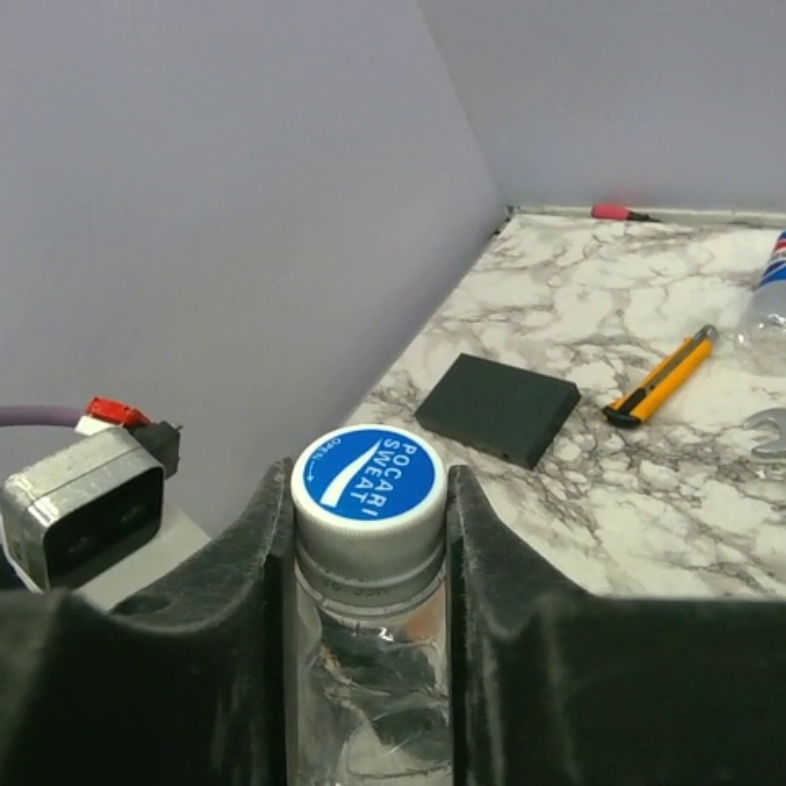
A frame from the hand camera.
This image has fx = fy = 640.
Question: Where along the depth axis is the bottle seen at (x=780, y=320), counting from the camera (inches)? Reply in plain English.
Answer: The depth is 23.3 in.

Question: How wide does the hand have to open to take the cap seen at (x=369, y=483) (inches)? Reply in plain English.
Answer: 1.0 in

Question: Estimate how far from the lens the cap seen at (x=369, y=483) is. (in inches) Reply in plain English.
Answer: About 4.7 in from the camera.

